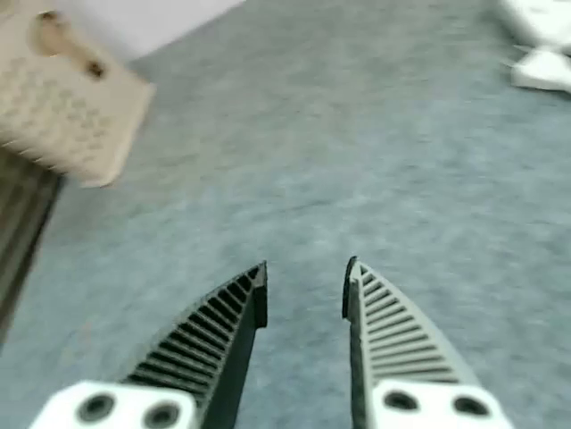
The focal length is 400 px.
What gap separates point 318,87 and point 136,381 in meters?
0.28

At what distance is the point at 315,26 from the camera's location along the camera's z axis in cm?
36.5

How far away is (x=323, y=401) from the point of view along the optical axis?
0.21 metres

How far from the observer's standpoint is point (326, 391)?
215 millimetres

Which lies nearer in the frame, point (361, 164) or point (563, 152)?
point (563, 152)

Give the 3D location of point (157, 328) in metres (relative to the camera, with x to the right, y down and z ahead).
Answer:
(-0.095, 0.085, 0.301)

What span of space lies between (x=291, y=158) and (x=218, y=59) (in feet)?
0.63

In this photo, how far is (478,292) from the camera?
198 mm

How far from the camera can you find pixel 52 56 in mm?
370

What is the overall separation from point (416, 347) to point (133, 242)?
322 mm

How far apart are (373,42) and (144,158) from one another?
25.1 centimetres

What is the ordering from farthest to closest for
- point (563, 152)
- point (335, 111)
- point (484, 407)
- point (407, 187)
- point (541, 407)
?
1. point (335, 111)
2. point (407, 187)
3. point (563, 152)
4. point (541, 407)
5. point (484, 407)

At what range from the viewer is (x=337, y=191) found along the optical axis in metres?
0.27

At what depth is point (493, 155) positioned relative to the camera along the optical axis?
0.22m

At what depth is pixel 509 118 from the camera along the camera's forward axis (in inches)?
9.01

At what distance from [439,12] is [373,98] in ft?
0.26

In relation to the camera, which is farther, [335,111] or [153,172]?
[153,172]

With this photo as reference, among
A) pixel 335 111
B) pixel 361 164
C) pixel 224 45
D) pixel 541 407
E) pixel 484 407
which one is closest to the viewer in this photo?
pixel 484 407

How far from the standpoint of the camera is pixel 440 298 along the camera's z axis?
0.21 meters

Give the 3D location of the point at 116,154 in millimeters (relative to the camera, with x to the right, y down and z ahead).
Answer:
(-179, -63, 428)

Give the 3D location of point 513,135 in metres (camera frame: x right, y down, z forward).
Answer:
(0.126, -0.043, 0.223)

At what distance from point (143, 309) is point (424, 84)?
266 millimetres

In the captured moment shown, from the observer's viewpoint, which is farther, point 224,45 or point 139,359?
point 224,45
